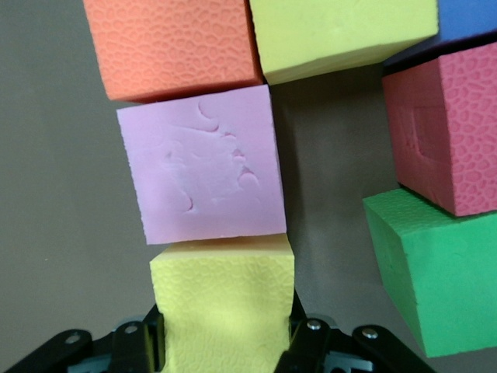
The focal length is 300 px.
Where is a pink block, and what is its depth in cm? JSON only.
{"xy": [203, 155], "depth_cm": 12.2}
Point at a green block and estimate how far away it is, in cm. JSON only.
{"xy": [437, 256], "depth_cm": 12.1}
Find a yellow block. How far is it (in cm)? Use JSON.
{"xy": [307, 38], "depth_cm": 10.8}
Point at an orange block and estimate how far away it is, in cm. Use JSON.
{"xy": [163, 50], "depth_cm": 11.2}
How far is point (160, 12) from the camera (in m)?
0.11
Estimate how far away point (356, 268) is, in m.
0.19
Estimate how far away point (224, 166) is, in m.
0.12
